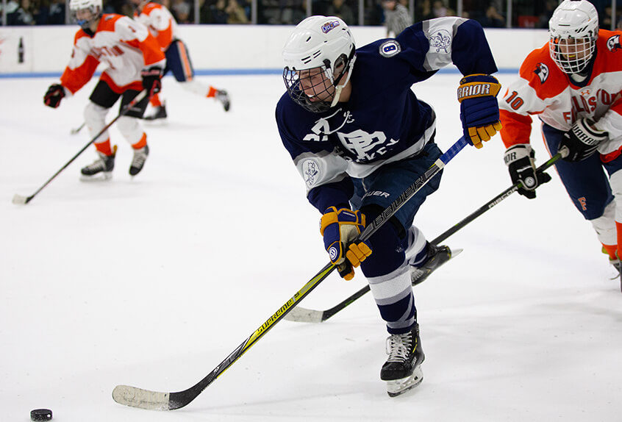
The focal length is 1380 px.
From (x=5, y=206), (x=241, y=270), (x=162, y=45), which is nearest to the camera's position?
(x=241, y=270)

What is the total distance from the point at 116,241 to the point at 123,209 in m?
1.18

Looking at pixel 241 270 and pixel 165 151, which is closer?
pixel 241 270

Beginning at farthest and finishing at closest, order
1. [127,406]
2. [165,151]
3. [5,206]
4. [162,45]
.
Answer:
[162,45] → [165,151] → [5,206] → [127,406]

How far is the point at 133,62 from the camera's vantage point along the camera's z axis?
9031 millimetres

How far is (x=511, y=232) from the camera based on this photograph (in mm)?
6570

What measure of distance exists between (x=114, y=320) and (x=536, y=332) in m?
1.43

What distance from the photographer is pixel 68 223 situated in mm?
7195

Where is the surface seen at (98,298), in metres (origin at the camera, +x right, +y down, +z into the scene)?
(-0.79, 0.33, 5.12)

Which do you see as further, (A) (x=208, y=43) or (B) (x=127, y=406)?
(A) (x=208, y=43)

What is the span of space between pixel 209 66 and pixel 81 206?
1378 cm

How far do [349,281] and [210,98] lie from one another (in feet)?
39.2

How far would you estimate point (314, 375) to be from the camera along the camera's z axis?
154 inches

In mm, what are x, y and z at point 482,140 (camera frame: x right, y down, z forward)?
(474, -196, 3807)

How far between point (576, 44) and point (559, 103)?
1.37 ft

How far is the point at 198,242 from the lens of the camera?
654cm

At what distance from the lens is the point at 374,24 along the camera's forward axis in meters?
22.9

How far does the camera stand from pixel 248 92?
17625mm

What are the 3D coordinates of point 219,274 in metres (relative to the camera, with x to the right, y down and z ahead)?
(-0.38, 0.26, 5.68)

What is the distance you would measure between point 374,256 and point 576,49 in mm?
1190

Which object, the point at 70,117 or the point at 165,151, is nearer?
the point at 165,151

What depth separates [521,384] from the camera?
12.2 ft

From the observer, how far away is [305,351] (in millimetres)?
4230
